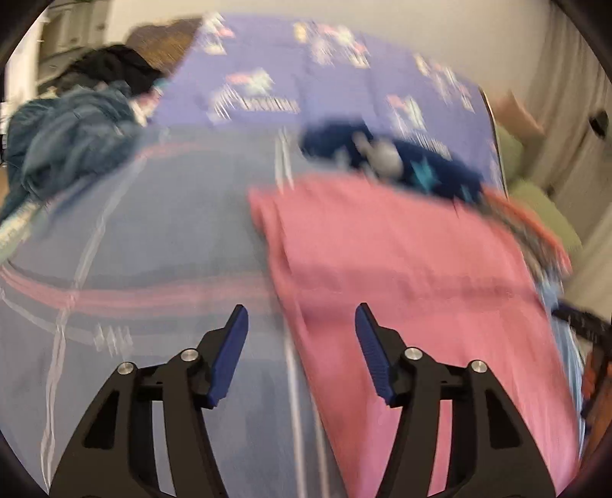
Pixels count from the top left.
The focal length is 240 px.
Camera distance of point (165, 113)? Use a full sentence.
The distance between the lens and point (165, 113) is 54.0cm.

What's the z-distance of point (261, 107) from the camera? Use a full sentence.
Measured from the camera, point (261, 107) is 57.9cm away.

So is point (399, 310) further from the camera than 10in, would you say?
No

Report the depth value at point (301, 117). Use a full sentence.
Along the camera's viewing axis, point (301, 117) is 57.6cm out.

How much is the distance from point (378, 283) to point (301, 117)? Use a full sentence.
The actual distance between point (378, 283) and point (301, 117) is close to 55.3cm.

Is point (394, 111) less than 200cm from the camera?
Yes

